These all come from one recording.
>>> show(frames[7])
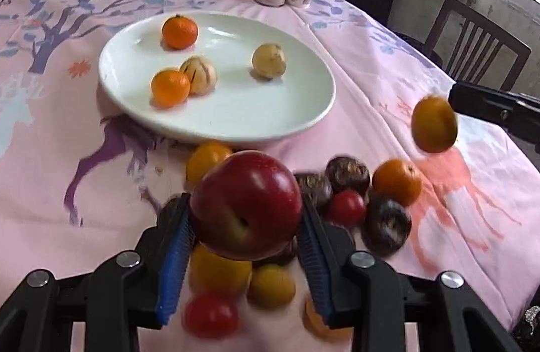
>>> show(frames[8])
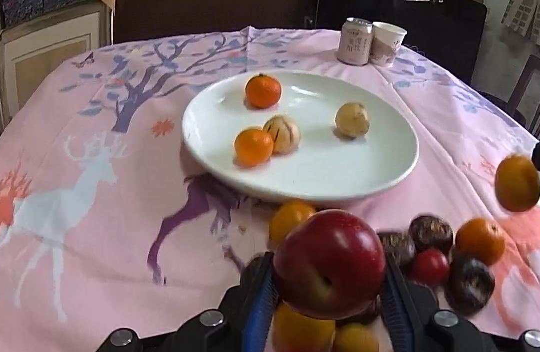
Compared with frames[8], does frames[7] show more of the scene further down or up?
Down.
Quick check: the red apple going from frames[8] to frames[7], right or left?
Left.
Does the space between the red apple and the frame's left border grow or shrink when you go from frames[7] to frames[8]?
Grow.
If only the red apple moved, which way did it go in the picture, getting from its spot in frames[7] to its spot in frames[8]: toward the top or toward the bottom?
Toward the bottom.
